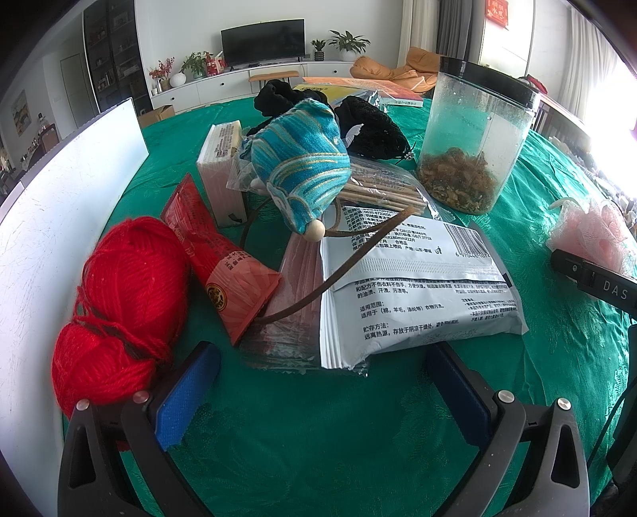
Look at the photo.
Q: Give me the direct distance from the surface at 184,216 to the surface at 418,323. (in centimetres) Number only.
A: 14.1
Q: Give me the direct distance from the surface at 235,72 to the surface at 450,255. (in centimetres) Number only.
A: 276.6
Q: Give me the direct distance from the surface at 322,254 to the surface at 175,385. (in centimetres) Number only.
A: 7.9
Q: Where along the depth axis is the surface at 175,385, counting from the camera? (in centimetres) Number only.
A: 7.1
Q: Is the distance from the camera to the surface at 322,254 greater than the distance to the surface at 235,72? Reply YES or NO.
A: NO
